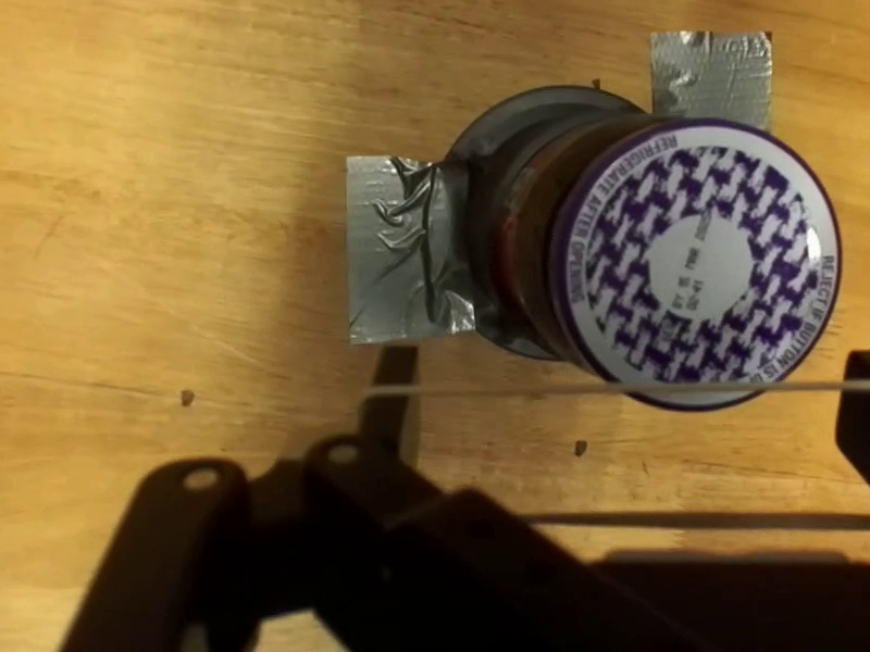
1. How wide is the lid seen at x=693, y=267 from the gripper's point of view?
about 6 centimeters
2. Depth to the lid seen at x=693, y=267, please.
about 17 centimeters
